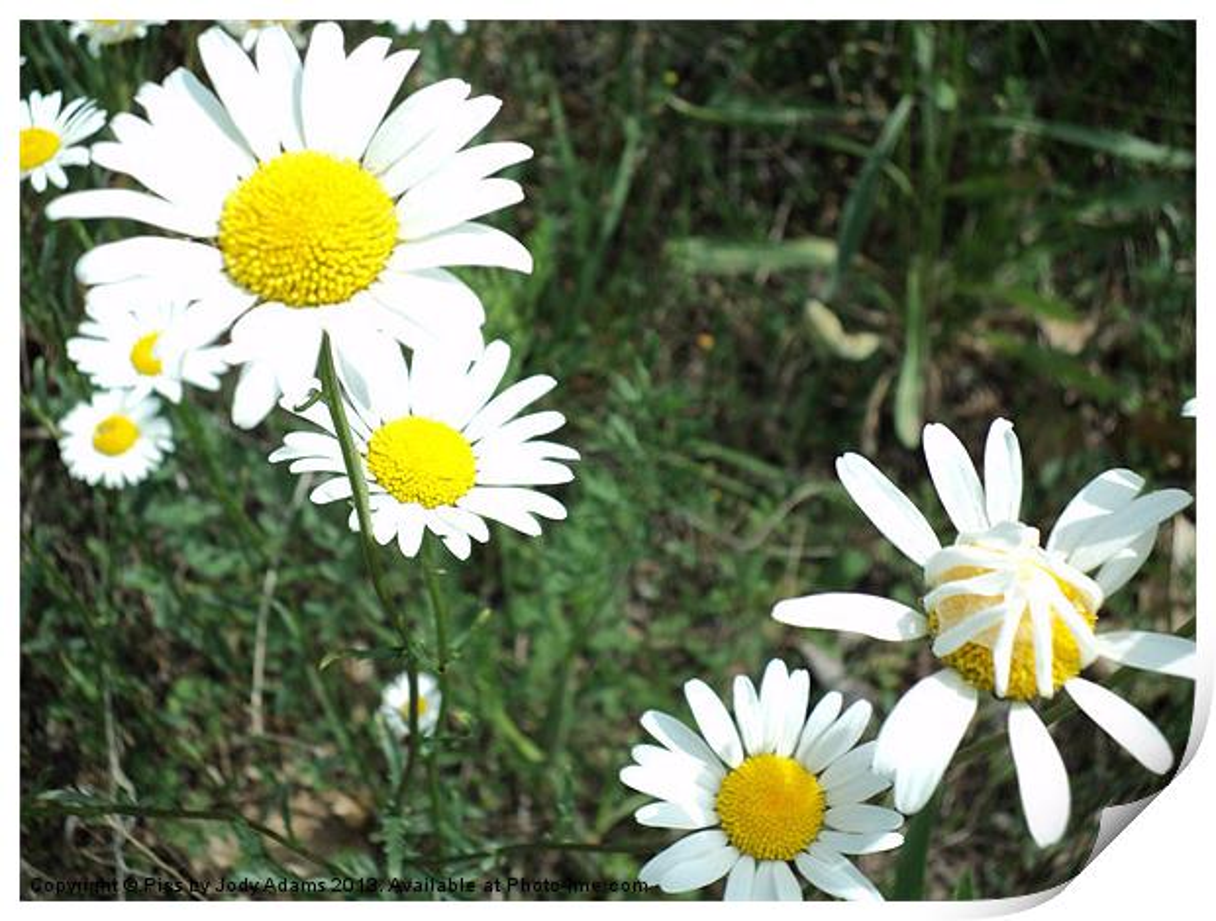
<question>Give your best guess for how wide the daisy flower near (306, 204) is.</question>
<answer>5.3 cm</answer>
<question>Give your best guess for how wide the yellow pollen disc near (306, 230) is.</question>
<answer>2.0 cm</answer>
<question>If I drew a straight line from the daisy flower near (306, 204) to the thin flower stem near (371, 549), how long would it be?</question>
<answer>4.0 cm</answer>
